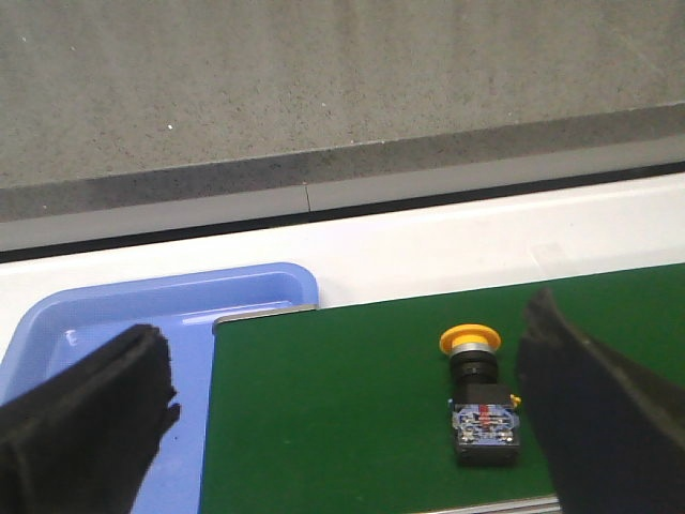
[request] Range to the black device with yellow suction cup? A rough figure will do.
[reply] ~12 inches
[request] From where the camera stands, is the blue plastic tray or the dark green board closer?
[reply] the dark green board
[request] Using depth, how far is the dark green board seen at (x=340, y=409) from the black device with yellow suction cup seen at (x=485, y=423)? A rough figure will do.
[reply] ~4 inches
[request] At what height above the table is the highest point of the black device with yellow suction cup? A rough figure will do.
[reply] ~4 inches
